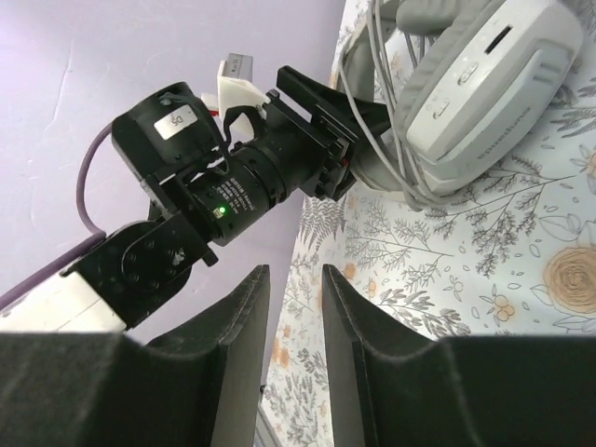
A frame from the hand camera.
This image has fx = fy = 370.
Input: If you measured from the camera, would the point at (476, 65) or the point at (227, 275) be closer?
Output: the point at (476, 65)
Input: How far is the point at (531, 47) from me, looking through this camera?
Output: 17.8 cm
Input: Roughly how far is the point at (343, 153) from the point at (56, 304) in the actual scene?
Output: 22.4 cm
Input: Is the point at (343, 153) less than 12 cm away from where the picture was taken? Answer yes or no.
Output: no
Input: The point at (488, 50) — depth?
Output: 18.2 cm
